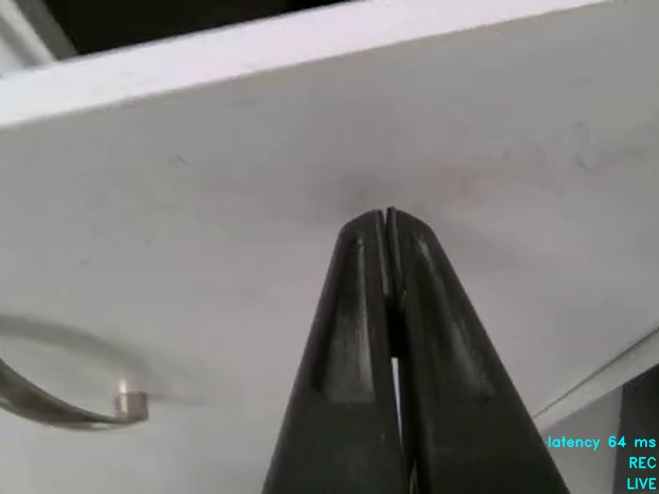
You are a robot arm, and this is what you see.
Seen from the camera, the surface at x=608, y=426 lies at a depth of 85.3 cm.
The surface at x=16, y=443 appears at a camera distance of 97.1 cm.
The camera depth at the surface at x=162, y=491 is 91.0 cm.
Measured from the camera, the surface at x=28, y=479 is 94.7 cm away.
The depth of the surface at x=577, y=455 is 84.6 cm.
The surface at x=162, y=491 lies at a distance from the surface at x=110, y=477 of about 9.2 cm.
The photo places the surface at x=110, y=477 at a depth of 92.9 cm.
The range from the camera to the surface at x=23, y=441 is 97.1 cm.
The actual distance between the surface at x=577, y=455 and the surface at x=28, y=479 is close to 88.5 cm.
